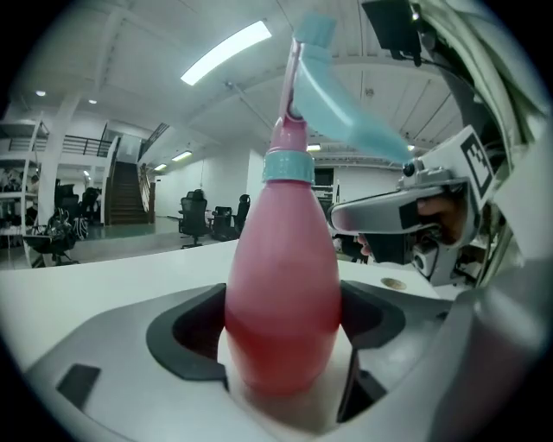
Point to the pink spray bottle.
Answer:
(281,260)

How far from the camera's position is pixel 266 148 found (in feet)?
11.271

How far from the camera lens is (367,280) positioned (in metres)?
0.362
